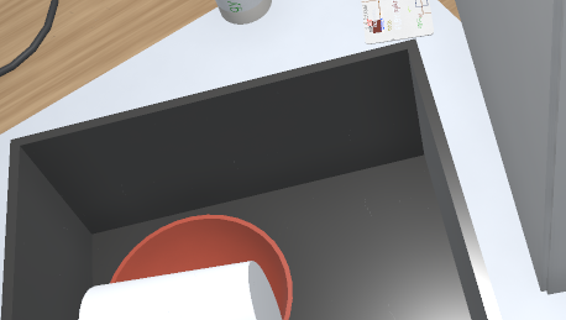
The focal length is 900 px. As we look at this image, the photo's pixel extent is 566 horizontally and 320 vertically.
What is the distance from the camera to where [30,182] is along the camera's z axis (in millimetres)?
563

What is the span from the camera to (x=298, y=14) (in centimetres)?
73.5

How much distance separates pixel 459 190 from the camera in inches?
18.74

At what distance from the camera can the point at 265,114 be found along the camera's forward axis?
0.57 m

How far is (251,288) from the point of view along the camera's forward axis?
0.47 meters

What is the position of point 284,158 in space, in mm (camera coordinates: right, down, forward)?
(1, -1, 611)

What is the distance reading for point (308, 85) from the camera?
1.809ft

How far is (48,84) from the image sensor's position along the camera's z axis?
75.3 centimetres

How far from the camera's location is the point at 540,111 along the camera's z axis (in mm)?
425

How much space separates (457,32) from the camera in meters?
0.69
